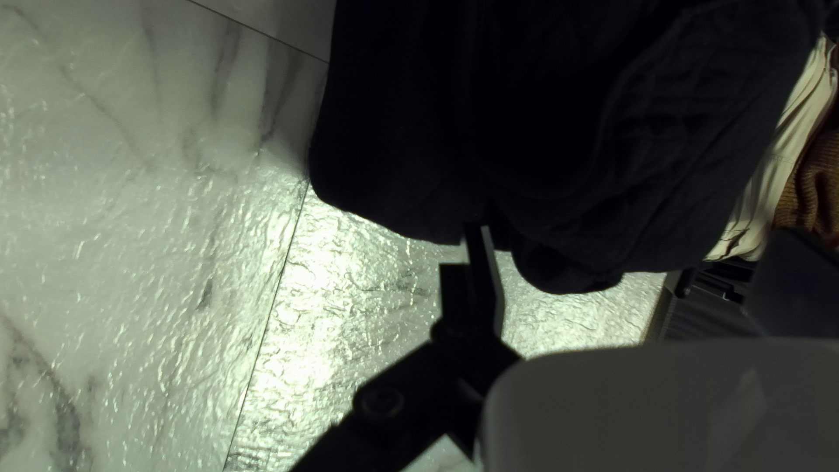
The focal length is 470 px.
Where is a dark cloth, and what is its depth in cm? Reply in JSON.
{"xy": [560, 118], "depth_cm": 15.1}
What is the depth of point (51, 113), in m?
0.16
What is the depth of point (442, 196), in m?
0.17
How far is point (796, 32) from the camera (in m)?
0.18
